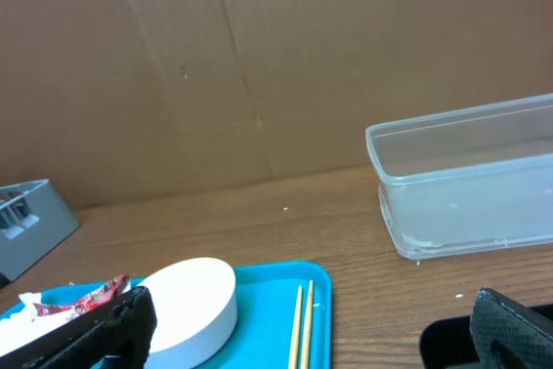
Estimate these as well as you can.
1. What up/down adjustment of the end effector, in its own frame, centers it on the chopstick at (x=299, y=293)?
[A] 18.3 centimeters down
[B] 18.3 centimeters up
A
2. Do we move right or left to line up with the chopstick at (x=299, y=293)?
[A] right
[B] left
B
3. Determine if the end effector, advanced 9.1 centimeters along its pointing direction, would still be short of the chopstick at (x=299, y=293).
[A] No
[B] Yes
B
